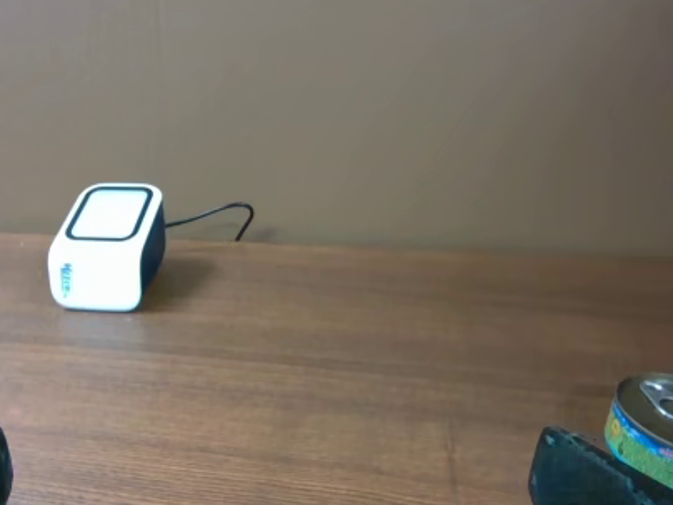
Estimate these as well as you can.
[request] Let me know the depth of the spot at pixel 334,69. Use mm. Number only.
[reply] 574
[request] Distance between the spot at pixel 557,95 and the spot at pixel 632,322 please
Use mm. Number only.
[reply] 239
[request] What distance separates the spot at pixel 557,95 from the camera (mm)? Number only.
[reply] 585
[request] how far the spot at pixel 84,110 from the spot at pixel 54,302
Use mm. Number only.
[reply] 238
[request] Can you tell how far the spot at pixel 632,322 is from the camera (mm)? Number only.
[reply] 505
[request] Tell me how far into the scene the spot at pixel 84,110 sits, measured from the camera. Use mm. Number only.
[reply] 598
